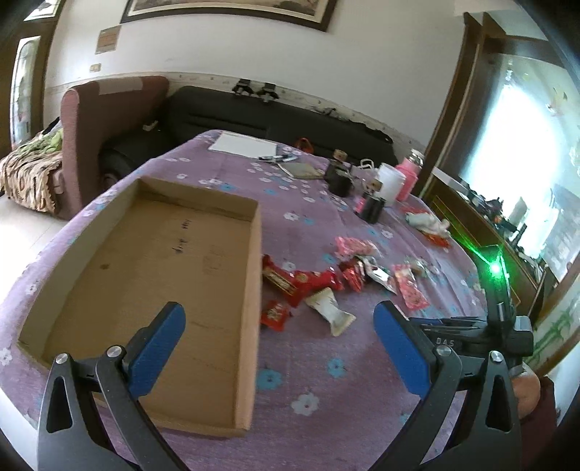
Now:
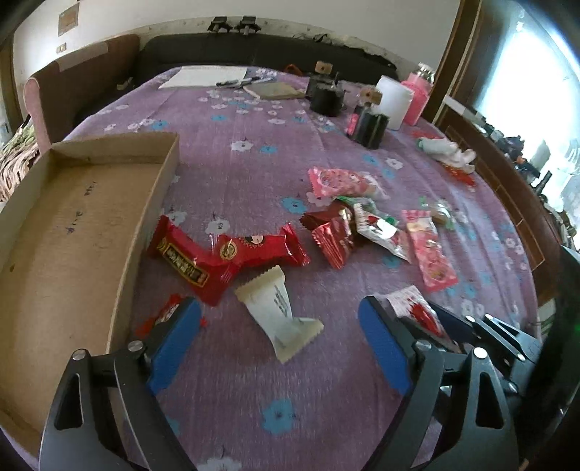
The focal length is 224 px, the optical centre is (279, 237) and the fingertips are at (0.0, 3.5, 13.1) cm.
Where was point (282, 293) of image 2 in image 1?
[333, 300]
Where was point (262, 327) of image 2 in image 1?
[324, 316]
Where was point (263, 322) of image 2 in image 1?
[325, 313]
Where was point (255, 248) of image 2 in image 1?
[316, 278]
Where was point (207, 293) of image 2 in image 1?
[293, 299]
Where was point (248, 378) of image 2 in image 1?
[317, 345]
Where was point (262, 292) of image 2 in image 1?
[322, 299]
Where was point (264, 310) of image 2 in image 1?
[325, 307]
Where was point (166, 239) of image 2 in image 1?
[268, 267]
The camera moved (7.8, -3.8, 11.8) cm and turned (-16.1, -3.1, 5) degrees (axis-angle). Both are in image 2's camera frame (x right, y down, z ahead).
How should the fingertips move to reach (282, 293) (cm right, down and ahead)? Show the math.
Match in image 1: (333, 300)
Lens distortion: too large to triangulate
Estimated depth ≈ 13.5 cm
Right of the camera = (x − centre x) × depth ÷ focal length = (282 − 279) × 13.5 ÷ 224 = 0.2 cm
Down from the camera = (y − centre y) × depth ÷ focal length = (293 − 237) × 13.5 ÷ 224 = 3.4 cm
From the fingertips = (right, down, depth) − fingertips = (0.2, 3.4, 13.5) − (0.0, 3.5, 13.1) = (0.2, -0.1, 0.4) cm
Between the fingers? yes
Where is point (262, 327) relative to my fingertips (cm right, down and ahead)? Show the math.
Match in image 1: (324, 316)
Lens distortion: small
Corrected for the turn = (324, 316) rotated by (16.1, 3.1, -5) degrees = (338, 246)
Shift in y = 246 − 327 = -81 px
Pixels from centre = 246 − 237 = 9 px
Depth = (focal length × move down − pixels from centre × move ahead) ÷ shift = (224 × (-3.8) − 9 × 11.8) ÷ (-81) = (-851.2 − 106.2) ÷ (-81) = -957.4 ÷ (-81) = 11.8 cm
Right of the camera ≈ -1.0 cm
Down from the camera ≈ 5.0 cm
From the fingertips = (right, down, depth) − fingertips = (-1.0, 5.0, 11.8) − (0.0, 3.5, 13.1) = (-1.0, 1.5, -1.3) cm
Between the fingers? maybe
